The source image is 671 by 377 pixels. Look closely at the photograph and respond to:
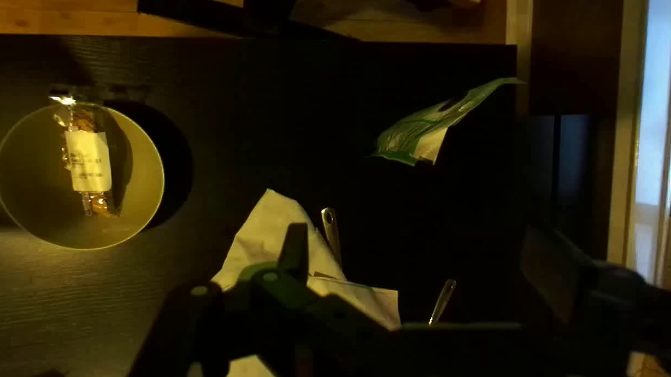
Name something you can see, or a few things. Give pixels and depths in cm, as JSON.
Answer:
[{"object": "grey bowl", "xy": [30, 177], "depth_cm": 45.4}]

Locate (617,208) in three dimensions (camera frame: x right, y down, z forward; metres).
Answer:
(0.790, 0.057, 1.114)

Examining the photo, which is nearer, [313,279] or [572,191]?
[313,279]

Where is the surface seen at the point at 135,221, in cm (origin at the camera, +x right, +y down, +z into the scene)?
(-24.0, 4.0, 48.3)

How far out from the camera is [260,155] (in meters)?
0.552

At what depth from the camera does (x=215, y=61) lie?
52.4cm

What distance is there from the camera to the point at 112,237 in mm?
472

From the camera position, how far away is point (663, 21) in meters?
0.972

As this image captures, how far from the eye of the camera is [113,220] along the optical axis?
0.489 metres

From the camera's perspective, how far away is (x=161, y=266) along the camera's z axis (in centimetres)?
53.7

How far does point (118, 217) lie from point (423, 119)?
15.35 inches

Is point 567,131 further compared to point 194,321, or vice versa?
point 567,131

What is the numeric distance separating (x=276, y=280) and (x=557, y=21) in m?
1.533

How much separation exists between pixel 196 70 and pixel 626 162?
3.694 ft

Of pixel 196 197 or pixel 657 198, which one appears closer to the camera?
pixel 196 197

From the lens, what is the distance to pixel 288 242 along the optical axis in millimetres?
139

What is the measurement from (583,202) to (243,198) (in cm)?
98.9

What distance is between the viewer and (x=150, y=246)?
0.530m
